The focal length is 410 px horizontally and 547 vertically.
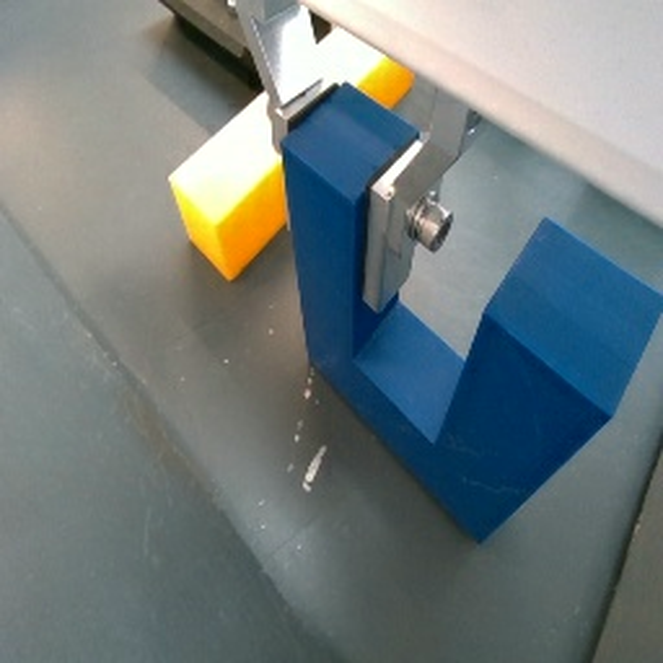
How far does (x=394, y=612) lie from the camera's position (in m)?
0.163

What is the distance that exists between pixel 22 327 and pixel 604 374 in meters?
0.222

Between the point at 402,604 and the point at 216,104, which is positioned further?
the point at 216,104

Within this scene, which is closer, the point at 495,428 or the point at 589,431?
the point at 589,431

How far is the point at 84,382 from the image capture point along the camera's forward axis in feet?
0.589

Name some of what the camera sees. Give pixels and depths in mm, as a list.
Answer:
- floor (156, 441): 177 mm

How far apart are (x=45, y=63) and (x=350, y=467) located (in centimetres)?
32.6

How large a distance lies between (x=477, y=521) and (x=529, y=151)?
0.192 m

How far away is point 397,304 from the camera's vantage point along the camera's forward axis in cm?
17.9

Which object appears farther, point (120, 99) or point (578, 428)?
point (120, 99)

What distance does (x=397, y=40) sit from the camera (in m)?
0.076

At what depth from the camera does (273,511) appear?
0.179m

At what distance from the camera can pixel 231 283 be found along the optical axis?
0.226m

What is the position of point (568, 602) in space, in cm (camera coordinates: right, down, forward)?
(10.0, 8.3, 16.3)

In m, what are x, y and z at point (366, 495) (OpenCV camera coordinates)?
(0.019, 0.055, 0.181)

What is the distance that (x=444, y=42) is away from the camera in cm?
7.0

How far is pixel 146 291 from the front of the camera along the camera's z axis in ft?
0.737

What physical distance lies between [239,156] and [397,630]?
18.2 cm
